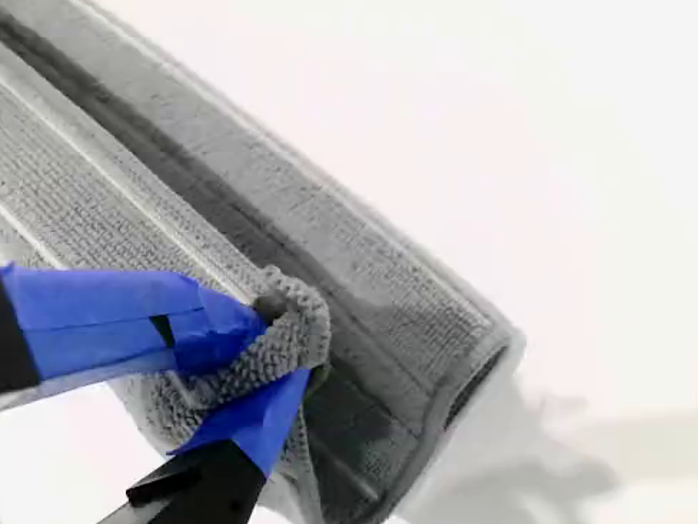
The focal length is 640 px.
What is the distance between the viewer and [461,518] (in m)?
0.207

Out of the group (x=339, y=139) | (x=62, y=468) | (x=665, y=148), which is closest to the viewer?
(x=665, y=148)

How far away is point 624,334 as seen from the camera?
170 mm

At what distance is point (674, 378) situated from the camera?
16.6cm

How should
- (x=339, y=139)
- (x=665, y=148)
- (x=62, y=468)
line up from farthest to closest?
(x=62, y=468)
(x=339, y=139)
(x=665, y=148)

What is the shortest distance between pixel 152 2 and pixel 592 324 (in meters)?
0.184

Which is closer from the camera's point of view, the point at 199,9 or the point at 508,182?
the point at 508,182

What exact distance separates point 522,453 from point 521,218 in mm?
70

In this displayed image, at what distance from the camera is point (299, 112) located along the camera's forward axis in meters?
0.211

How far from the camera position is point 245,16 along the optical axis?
0.705ft

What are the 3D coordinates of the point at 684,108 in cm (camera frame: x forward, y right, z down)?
(15.4, 7.9, -3.6)

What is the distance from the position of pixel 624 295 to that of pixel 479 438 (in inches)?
2.47

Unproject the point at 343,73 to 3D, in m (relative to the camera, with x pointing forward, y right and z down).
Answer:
(0.200, -0.002, -0.057)

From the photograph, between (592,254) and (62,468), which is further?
(62,468)

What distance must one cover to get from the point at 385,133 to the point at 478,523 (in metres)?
0.125

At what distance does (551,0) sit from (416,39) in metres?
0.037

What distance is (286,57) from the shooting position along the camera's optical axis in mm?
210

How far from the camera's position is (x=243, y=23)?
0.216 m

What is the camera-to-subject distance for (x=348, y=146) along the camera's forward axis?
0.204m

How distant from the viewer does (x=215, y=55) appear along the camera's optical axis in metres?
0.225

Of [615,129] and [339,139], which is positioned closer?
[615,129]

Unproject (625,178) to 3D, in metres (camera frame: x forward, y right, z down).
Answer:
(0.163, 0.069, -0.021)
